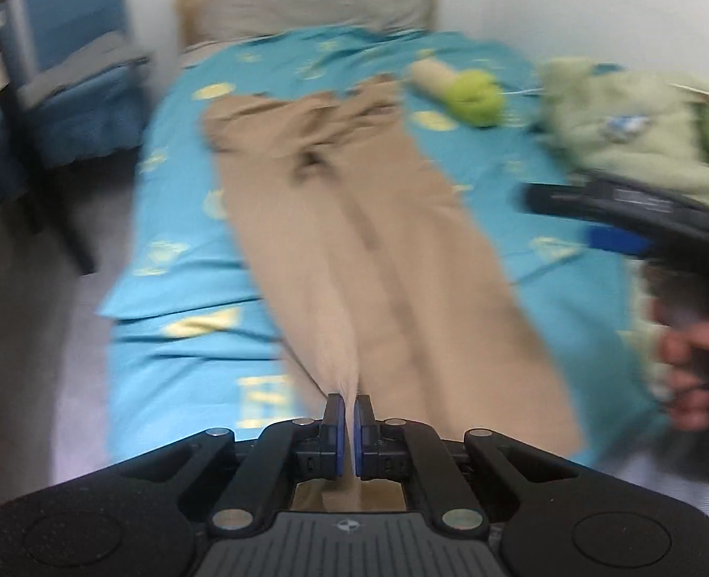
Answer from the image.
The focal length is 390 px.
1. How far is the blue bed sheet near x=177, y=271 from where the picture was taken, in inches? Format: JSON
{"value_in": 14.8}
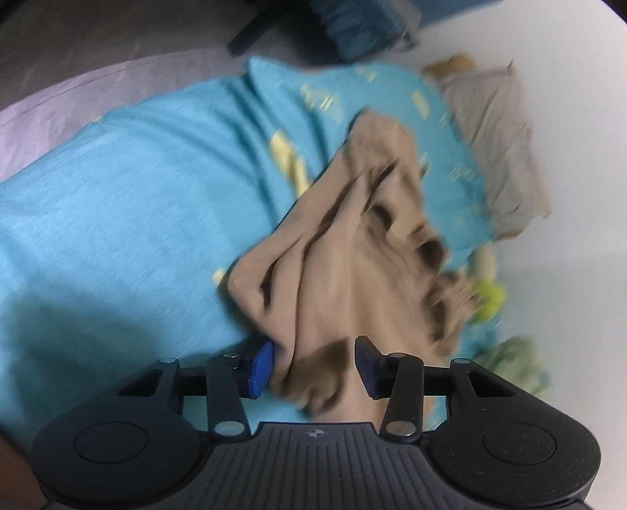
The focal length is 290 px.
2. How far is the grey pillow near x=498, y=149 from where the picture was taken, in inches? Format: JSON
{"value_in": 33.9}
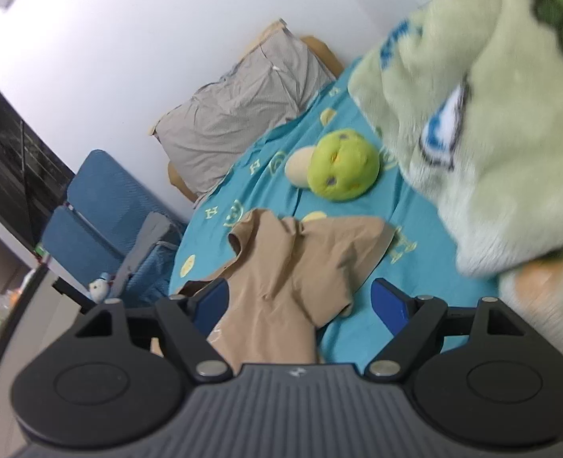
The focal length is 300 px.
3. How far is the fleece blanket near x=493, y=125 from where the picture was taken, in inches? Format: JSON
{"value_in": 5.3}
